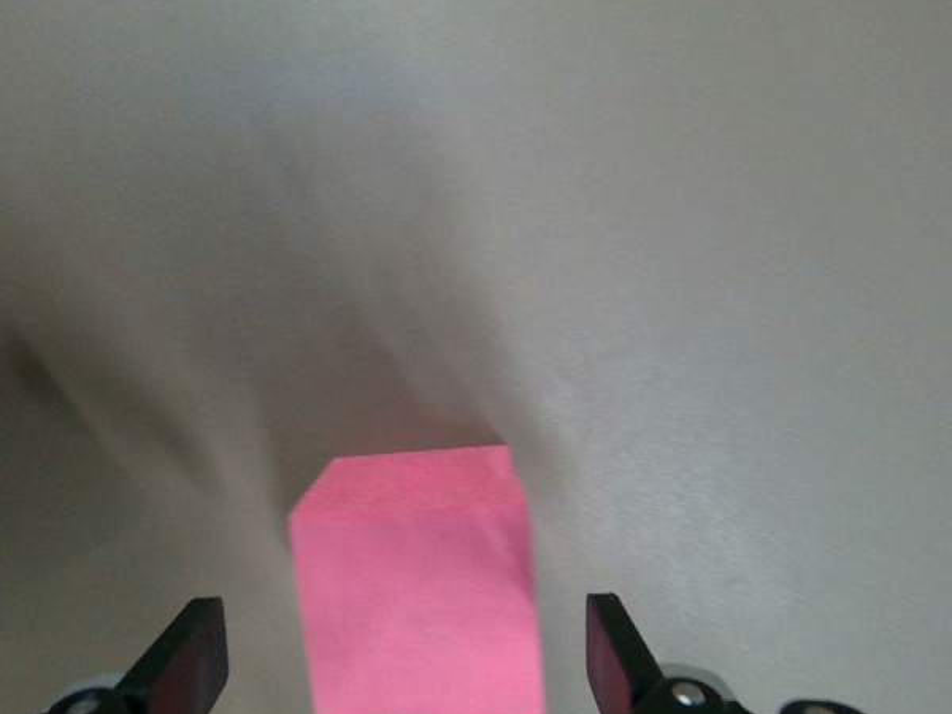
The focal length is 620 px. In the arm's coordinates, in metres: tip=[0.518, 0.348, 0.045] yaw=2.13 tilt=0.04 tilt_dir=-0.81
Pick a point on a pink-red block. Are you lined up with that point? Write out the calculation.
Pink-red block: pixel (421, 606)
Where the gripper would land: (407, 603)
Error right in the picture ≈ 0.005 m
Error up in the picture ≈ 0.004 m
Picture right, in the arm's axes = (cos(yaw), sin(yaw)) = (cos(2.13), sin(2.13)) = (-0.531, 0.848)
Picture up, in the arm's axes = (-sin(yaw), cos(yaw)) = (-0.848, -0.531)
Move = error right × picture right + error up × picture up = 0.005 × (-0.531, 0.848) + 0.004 × (-0.848, -0.531) = (-0.006, 0.002) m
New position = tip + move = (0.518, 0.348) + (-0.006, 0.002) = (0.512, 0.350) m
Length of the move = √((-0.006)² + 0.002²) = 0.006 m
Lined up (within 0.02 m)? 0.006 < 0.02, so yes
